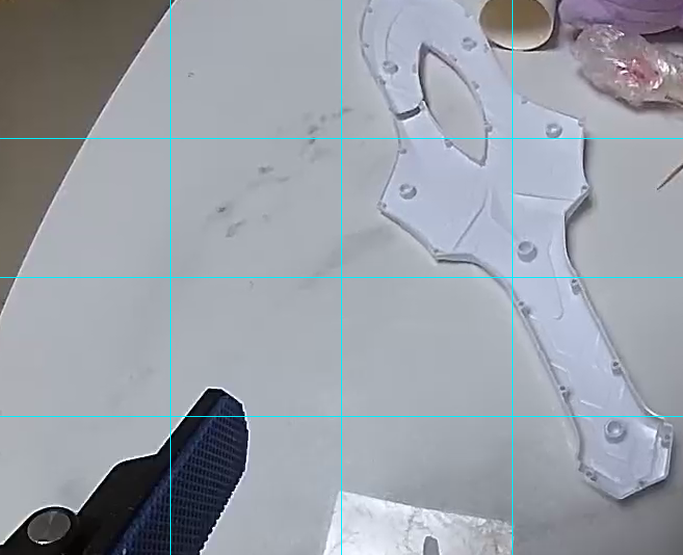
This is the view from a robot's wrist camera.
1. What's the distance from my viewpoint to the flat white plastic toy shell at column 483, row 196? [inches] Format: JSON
{"estimate_in": 10.6}
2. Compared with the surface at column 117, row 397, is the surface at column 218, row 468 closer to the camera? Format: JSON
{"estimate": true}
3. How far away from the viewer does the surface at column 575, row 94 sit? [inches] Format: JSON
{"estimate_in": 11.4}
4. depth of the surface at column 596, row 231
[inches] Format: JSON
{"estimate_in": 9.9}
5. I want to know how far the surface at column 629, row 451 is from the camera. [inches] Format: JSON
{"estimate_in": 7.9}
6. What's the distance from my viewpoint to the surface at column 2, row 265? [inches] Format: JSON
{"estimate_in": 54.5}
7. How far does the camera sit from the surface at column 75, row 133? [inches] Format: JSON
{"estimate_in": 60.4}
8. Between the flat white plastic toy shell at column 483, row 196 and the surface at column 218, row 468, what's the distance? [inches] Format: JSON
{"estimate_in": 7.6}
